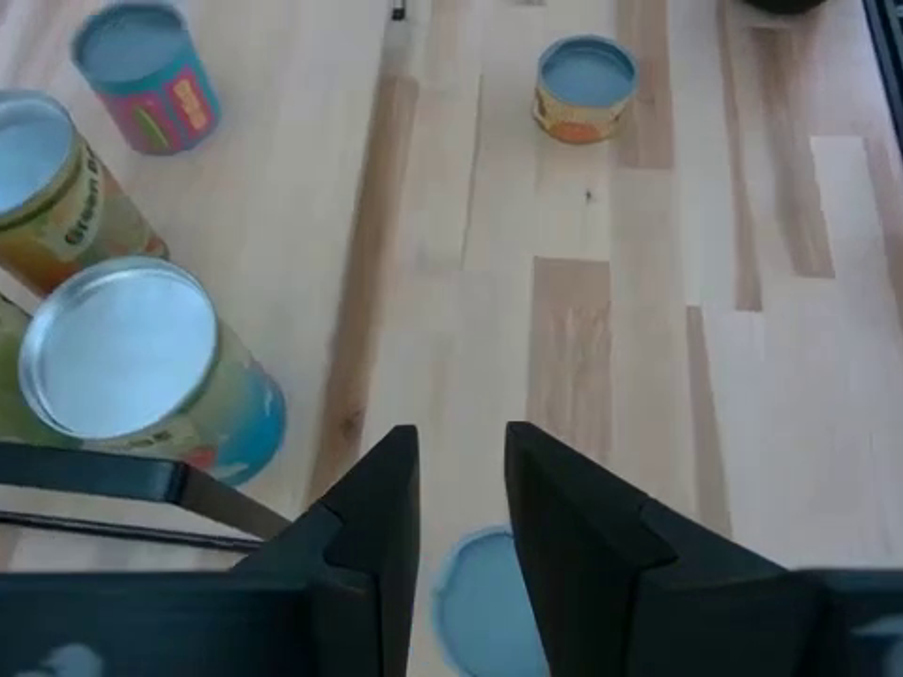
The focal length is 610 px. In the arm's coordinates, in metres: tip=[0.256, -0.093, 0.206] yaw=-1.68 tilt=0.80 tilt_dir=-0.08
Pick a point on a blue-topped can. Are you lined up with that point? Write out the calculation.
Blue-topped can: pixel (138, 62)
Going straight down, the gripper lands at: (442, 559)
Offset right in the image ≈ -0.161 m
Offset up in the image ≈ 0.258 m
Image right, in the arm's axes = (cos(yaw), sin(yaw)) = (cos(-1.68), sin(-1.68)) = (-0.109, -0.994)
Image up, in the arm's axes = (-sin(yaw), cos(yaw)) = (0.994, -0.109)
Move = offset right × image right + offset up × image up = -0.161 × (-0.109, -0.994) + 0.258 × (0.994, -0.109) = (0.274, 0.132) m
Target = tip + move = (0.256, -0.093) + (0.274, 0.132) = (0.530, 0.039) m
Distance to move = √(0.274² + 0.132²) = 0.304 m
Lined up (within 0.02 m)? 0.304 ≥ 0.02, so no
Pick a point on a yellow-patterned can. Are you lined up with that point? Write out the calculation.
Yellow-patterned can: pixel (589, 66)
Going straight down, the gripper lands at: (442, 559)
Offset right in the image ≈ 0.108 m
Offset up in the image ≈ 0.312 m
Image right, in the arm's axes = (cos(yaw), sin(yaw)) = (cos(-1.68), sin(-1.68)) = (-0.109, -0.994)
Image up, in the arm's axes = (-sin(yaw), cos(yaw)) = (0.994, -0.109)
Move = offset right × image right + offset up × image up = 0.108 × (-0.109, -0.994) + 0.312 × (0.994, -0.109) = (0.298, -0.141) m
Target = tip + move = (0.256, -0.093) + (0.298, -0.141) = (0.554, -0.234) m
Distance to move = √(0.298² + (-0.141)²) = 0.330 m
Lined up (within 0.02 m)? 0.330 ≥ 0.02, so no
